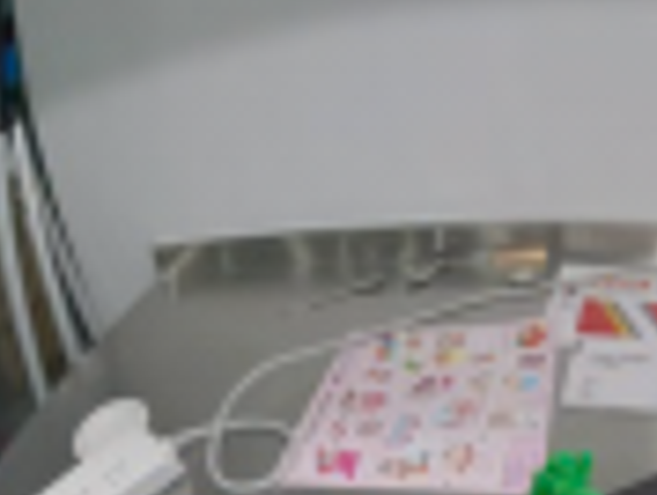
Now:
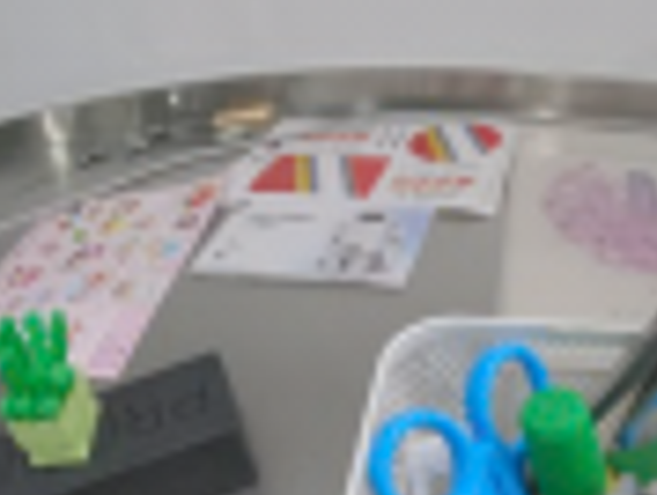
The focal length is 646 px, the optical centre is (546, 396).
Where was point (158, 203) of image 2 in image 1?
[487, 338]
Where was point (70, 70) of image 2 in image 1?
[323, 198]
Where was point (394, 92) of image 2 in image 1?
out of view
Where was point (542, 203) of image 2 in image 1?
out of view
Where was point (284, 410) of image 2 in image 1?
out of view
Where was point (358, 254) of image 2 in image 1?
out of view
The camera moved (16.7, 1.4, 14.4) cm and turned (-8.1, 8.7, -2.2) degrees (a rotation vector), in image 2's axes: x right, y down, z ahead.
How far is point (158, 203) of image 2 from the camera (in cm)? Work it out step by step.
In image 1: (487, 338)
Lens distortion: too large to triangulate
Depth by eye ≈ 42.8 cm
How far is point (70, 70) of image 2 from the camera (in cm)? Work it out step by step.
In image 1: (323, 198)
Lens distortion: too large to triangulate
Depth by eye ≈ 49.3 cm
